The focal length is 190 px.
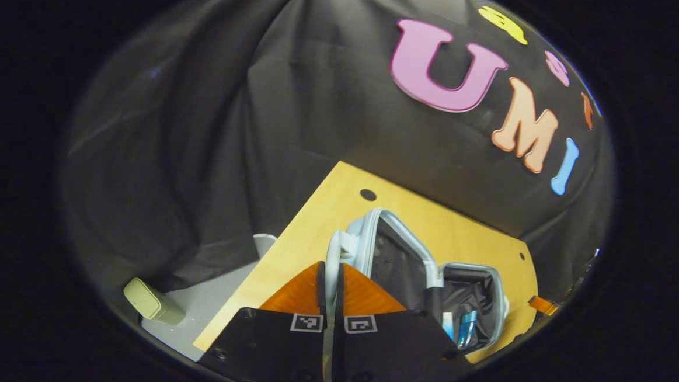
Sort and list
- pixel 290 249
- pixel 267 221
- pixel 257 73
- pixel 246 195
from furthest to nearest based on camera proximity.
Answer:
pixel 267 221, pixel 246 195, pixel 257 73, pixel 290 249

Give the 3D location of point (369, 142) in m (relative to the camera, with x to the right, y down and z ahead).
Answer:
(0.094, -0.168, 0.554)

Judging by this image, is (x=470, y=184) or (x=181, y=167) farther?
(x=470, y=184)

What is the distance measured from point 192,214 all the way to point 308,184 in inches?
17.95

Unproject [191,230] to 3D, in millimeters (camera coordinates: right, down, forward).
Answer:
(-524, 163, 497)

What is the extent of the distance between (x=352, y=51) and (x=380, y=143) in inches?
12.89

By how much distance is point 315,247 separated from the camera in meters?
0.355

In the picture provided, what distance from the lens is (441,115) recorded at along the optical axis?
1.391 ft

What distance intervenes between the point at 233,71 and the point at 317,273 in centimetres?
57.0

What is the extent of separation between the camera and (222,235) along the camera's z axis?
0.645 m

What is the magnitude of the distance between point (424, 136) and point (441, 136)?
0.171ft

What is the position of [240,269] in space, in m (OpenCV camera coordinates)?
(-0.486, 0.445, 0.759)

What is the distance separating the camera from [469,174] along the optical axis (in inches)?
19.82

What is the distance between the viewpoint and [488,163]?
0.456 meters

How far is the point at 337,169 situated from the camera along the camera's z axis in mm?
603

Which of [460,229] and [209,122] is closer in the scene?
[209,122]

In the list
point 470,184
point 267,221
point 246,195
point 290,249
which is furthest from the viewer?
point 267,221

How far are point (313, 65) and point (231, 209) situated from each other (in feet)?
2.099

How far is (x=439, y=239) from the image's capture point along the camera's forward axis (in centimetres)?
47.1

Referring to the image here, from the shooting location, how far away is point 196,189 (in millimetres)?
465

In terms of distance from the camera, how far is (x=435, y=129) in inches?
17.95

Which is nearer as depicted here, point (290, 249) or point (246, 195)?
point (290, 249)

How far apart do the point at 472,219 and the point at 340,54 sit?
2.586 ft
